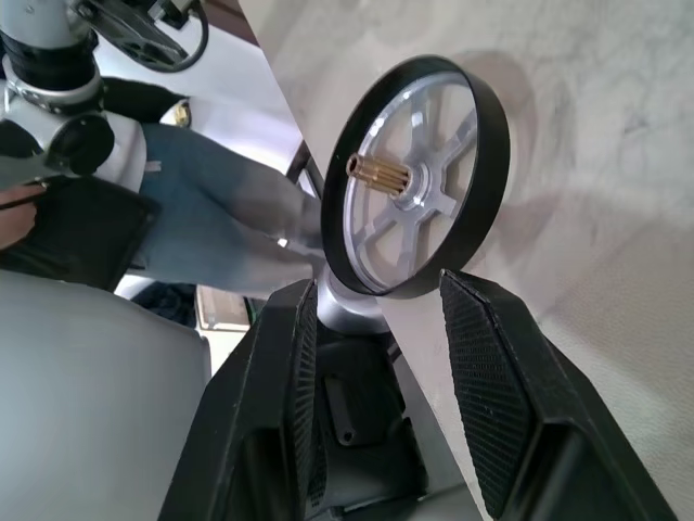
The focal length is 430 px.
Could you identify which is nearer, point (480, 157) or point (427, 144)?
point (480, 157)

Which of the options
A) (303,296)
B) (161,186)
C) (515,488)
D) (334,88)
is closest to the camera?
(515,488)

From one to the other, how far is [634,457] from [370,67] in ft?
0.711

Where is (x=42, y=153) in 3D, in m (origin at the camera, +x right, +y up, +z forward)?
(-0.248, 0.087, 0.351)

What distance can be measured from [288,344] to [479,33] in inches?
6.07

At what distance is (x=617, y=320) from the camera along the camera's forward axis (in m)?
0.111

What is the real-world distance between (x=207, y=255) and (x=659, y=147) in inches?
40.27

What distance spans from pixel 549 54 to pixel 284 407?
14.1 cm

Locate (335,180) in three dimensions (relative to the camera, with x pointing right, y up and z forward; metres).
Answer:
(-0.003, 0.039, 0.218)

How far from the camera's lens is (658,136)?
109 millimetres

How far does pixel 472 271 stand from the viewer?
0.152 meters

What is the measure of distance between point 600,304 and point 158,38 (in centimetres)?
21.8

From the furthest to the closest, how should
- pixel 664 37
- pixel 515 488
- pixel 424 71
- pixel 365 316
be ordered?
pixel 365 316 > pixel 424 71 > pixel 664 37 > pixel 515 488

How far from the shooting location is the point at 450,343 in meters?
0.098

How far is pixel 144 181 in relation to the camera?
93.9 centimetres

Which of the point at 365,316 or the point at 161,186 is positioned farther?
the point at 161,186

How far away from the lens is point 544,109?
0.138 meters

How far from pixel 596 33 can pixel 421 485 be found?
1.016 feet

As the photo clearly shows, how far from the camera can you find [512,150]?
0.146 m

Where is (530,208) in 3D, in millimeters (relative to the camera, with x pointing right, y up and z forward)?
(60, 16, 137)

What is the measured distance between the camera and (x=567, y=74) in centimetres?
13.3

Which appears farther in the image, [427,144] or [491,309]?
[427,144]

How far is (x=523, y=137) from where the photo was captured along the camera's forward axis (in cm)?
14.3
